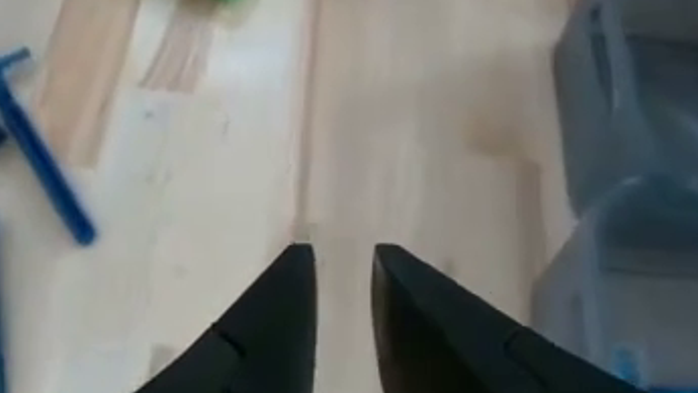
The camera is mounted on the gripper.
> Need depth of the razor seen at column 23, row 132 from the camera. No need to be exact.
31 centimeters
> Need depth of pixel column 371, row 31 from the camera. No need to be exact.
36 centimeters
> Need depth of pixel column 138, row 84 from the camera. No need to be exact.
33 centimeters
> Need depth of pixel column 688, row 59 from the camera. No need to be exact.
37 centimeters
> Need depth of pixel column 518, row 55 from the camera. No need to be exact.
37 centimeters
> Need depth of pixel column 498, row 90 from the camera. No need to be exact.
36 centimeters
